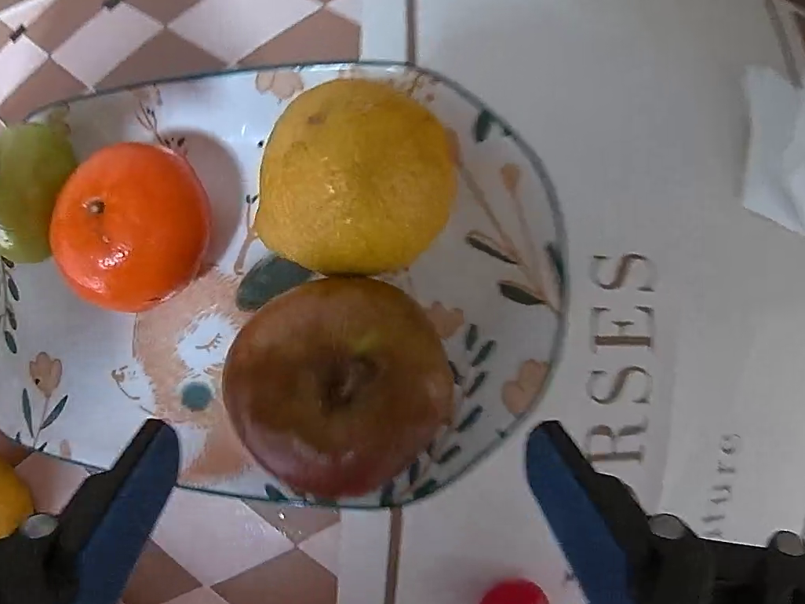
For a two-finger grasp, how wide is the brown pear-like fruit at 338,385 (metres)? Around 0.061 metres
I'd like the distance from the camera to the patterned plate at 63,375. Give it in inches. Around 7.6 inches
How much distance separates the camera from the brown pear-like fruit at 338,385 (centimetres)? Around 12.2 centimetres
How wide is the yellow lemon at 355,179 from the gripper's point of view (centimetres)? Around 5.7 centimetres
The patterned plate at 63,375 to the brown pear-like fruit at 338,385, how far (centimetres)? Around 14.9 centimetres
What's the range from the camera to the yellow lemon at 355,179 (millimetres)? Around 128 millimetres
